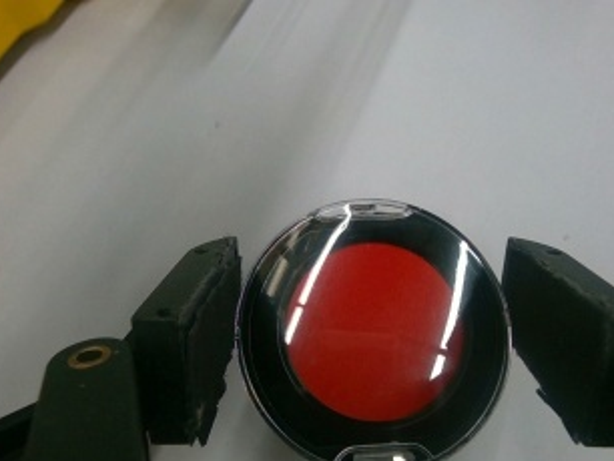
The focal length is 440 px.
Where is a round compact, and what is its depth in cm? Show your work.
Position in the image: (376, 325)
Endpoints: (239, 338), (508, 338)
Span in the image = 508 - 239 = 269 px
Real span ≈ 5.1 cm
Distance from the camera = focal length · real span / span in the image = 440 · 5.1 / 269 = 8.3 cm
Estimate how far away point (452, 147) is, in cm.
16.0
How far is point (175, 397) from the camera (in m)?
0.07
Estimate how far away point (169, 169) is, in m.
0.15
